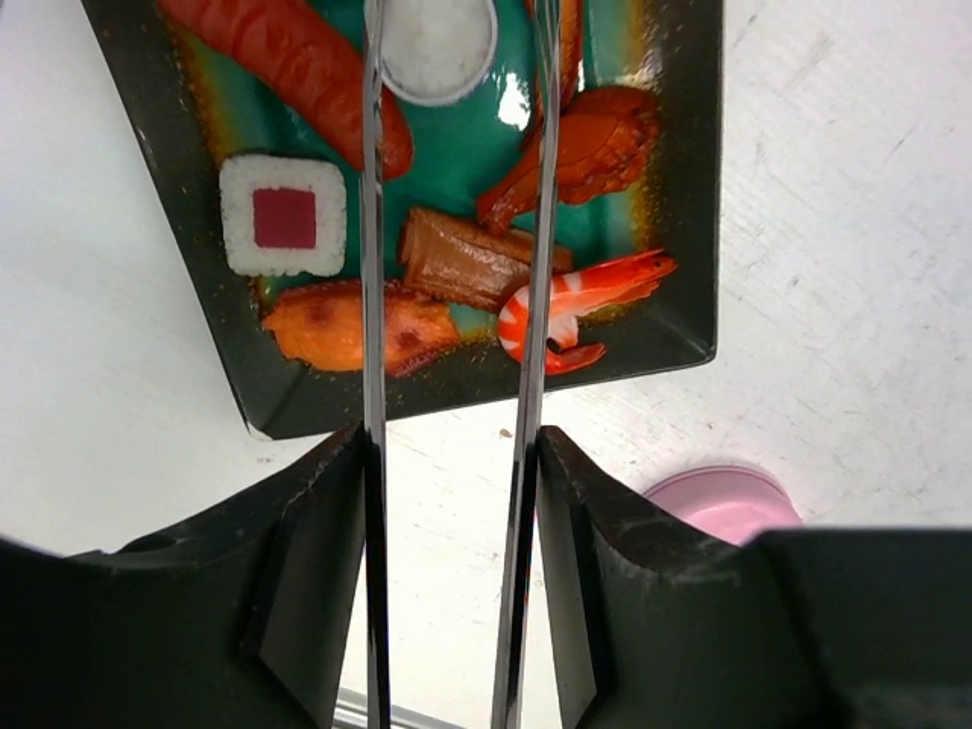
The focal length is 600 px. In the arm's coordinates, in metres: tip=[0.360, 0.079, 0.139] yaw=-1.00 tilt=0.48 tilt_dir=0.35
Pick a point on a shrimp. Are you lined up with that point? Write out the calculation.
Shrimp: at (626, 280)
Spot straight below the gripper: (435, 310)
Offset right in the picture ≈ 0.074 m
Offset up in the picture ≈ 0.015 m
Picture right, in the arm's axes = (cos(yaw), sin(yaw)) = (cos(-1.00), sin(-1.00)) = (0.540, -0.841)
Picture up, in the arm's axes = (-sin(yaw), cos(yaw)) = (0.841, 0.540)
Move = offset right × picture right + offset up × picture up = 0.074 × (0.540, -0.841) + 0.015 × (0.841, 0.540) = (0.053, -0.054) m
Target = tip + move = (0.360, 0.079) + (0.053, -0.054) = (0.413, 0.025) m
Length of the move = √(0.053² + (-0.054)²) = 0.076 m
Lined up (within 0.02 m)? 0.076 ≥ 0.02, so no
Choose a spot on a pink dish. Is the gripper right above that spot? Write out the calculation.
Pink dish: at (734, 501)
Spot straight below the gripper: (435, 310)
Offset right in the picture ≈ 0.149 m
Offset up in the picture ≈ -0.109 m
Picture right, in the arm's axes = (cos(yaw), sin(yaw)) = (cos(-1.00), sin(-1.00)) = (0.540, -0.841)
Picture up, in the arm's axes = (-sin(yaw), cos(yaw)) = (0.841, 0.540)
Move = offset right × picture right + offset up × picture up = 0.149 × (0.540, -0.841) + (-0.109) × (0.841, 0.540) = (-0.011, -0.184) m
Target = tip + move = (0.360, 0.079) + (-0.011, -0.184) = (0.349, -0.105) m
Length of the move = √((-0.011)² + (-0.184)²) = 0.184 m
Lined up (within 0.02 m)? 0.184 ≥ 0.02, so no
